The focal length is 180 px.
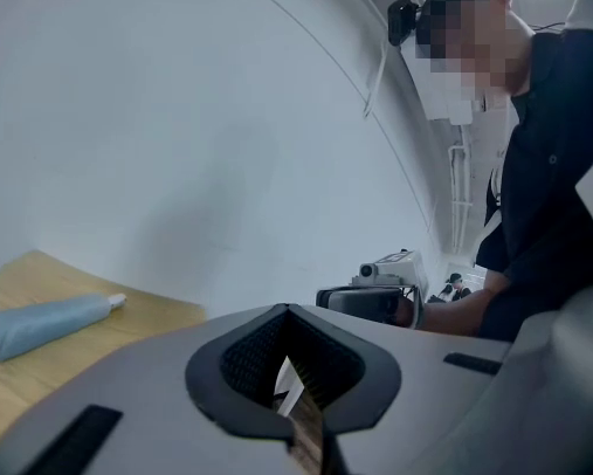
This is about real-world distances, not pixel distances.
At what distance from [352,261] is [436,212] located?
8.034ft

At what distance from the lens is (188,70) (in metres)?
0.374

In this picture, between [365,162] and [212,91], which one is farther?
[365,162]

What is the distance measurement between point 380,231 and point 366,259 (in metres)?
0.265

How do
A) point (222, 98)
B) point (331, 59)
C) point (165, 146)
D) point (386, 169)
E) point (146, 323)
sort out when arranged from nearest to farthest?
point (146, 323) < point (165, 146) < point (222, 98) < point (331, 59) < point (386, 169)

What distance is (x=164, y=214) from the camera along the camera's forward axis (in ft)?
1.510

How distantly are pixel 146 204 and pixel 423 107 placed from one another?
2220 mm

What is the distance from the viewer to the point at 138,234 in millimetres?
423

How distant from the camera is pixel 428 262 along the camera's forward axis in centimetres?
254.2

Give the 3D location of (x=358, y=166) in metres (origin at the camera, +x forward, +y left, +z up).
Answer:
(1.020, -0.391, 0.432)

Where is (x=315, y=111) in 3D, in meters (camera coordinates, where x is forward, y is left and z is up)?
(0.734, -0.101, 0.607)

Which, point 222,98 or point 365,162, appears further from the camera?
point 365,162

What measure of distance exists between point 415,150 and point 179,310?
2.407 metres

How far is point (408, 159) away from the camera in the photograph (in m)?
1.544

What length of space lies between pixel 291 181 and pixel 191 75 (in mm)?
561

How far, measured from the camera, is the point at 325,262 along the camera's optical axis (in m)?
0.970

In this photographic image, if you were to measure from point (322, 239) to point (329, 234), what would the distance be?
5.5 cm

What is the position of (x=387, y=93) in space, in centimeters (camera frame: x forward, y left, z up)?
(116.3, -82.4, 122.2)

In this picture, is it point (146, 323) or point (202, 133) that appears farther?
point (202, 133)

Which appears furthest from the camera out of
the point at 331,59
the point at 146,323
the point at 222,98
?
the point at 331,59

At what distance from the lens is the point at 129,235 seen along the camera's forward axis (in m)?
0.404

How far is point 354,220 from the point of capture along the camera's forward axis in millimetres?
1079

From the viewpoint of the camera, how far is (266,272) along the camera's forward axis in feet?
2.428
